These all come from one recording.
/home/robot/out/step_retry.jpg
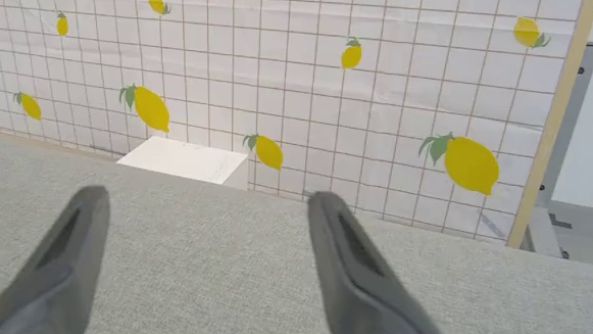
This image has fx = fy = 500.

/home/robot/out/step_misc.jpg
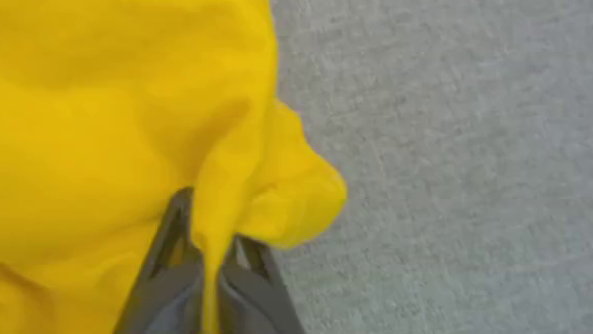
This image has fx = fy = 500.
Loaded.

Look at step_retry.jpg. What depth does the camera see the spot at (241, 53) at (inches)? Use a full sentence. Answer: The picture puts the spot at (241, 53) at a depth of 34.6in.
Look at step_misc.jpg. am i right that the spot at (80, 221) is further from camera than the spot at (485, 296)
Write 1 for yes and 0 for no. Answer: 0
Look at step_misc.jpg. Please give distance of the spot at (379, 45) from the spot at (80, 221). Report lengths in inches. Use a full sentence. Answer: The actual distance between the spot at (379, 45) and the spot at (80, 221) is close to 3.4in.
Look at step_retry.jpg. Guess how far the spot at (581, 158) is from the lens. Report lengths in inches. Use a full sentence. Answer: The distance from the camera to the spot at (581, 158) is 38.2in.
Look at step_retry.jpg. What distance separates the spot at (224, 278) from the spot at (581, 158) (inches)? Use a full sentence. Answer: The distance separating the spot at (224, 278) and the spot at (581, 158) is roughly 33.2in.
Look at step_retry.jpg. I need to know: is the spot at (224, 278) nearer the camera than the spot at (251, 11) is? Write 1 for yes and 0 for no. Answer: 1
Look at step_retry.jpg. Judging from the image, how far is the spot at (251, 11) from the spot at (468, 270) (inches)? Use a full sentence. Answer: The distance from the spot at (251, 11) to the spot at (468, 270) is 24.0in.
